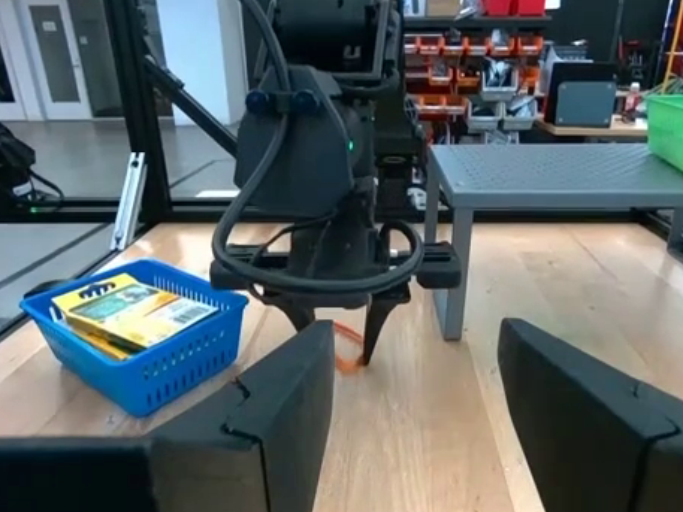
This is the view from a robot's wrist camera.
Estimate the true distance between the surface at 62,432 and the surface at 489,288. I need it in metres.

Straight line: 0.40 m.

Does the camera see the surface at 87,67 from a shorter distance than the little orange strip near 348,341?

no

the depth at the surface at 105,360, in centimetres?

Depth: 33 cm.

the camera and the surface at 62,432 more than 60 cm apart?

no

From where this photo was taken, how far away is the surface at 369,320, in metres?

Close to 0.37 m.

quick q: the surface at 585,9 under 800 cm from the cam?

yes

